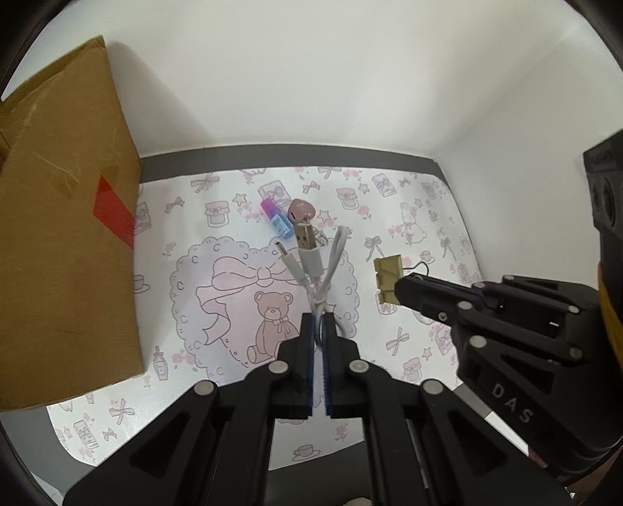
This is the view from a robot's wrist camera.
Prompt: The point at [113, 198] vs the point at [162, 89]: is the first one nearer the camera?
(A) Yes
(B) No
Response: A

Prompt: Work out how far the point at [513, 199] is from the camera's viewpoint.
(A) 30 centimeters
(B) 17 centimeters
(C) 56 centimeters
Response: A

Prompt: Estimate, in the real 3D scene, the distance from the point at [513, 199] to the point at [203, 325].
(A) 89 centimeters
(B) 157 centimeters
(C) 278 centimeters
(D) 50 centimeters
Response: D

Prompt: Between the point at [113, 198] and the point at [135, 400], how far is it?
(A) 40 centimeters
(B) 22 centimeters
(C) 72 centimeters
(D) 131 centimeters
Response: B

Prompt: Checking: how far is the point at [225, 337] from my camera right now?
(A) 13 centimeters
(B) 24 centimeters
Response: B

